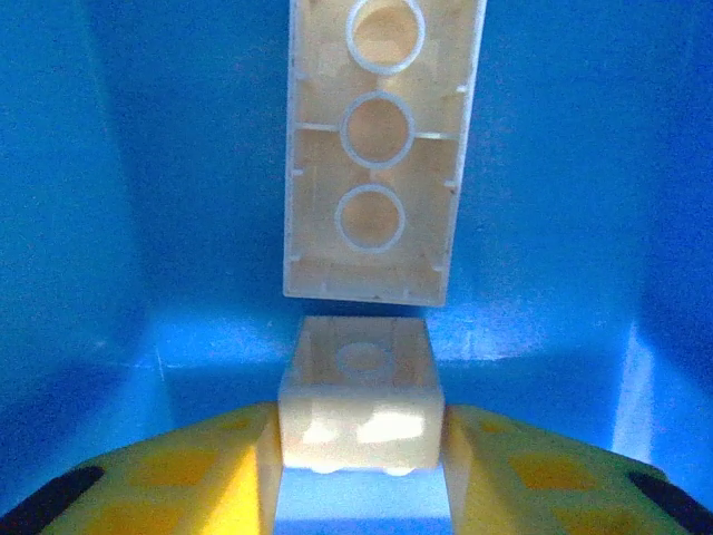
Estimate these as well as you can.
### Is the small cream brick seen at 359,390 too wide to fit between gripper fingers that open to 5 centimetres?
No

### Relative to the photo, should the longer cream brick seen at 379,146 be pushed down or up so it arrives at the small cream brick seen at 359,390?
Down

